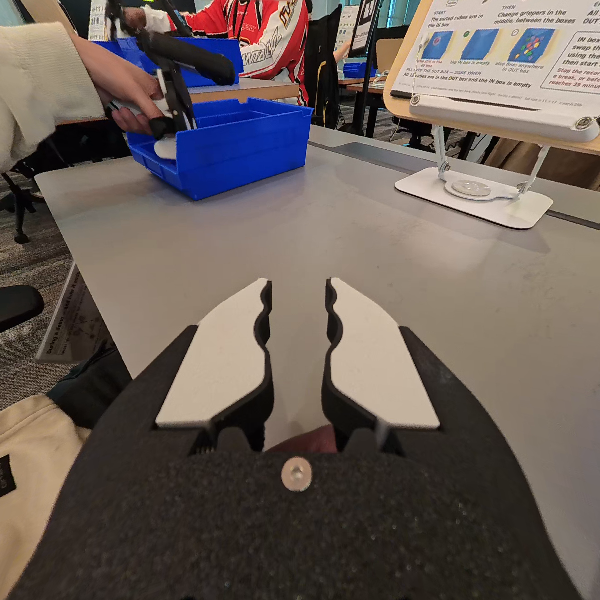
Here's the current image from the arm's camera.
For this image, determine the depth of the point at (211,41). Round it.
72 cm
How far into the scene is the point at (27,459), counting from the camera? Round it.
23 cm
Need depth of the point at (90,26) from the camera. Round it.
156 cm
